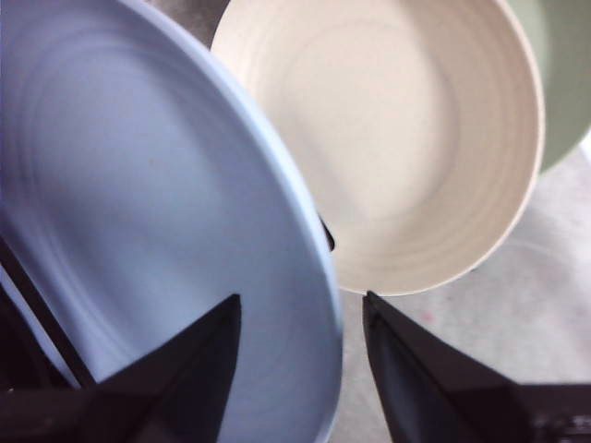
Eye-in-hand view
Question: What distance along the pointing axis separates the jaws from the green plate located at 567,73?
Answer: 22.0 centimeters.

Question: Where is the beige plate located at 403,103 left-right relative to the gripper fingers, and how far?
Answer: 5.5 centimeters right.

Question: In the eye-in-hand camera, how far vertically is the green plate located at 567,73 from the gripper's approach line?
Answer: 6.6 centimeters up.

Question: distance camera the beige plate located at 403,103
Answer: 23.4 centimeters.

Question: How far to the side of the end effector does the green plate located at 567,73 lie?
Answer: 19.2 centimeters right.

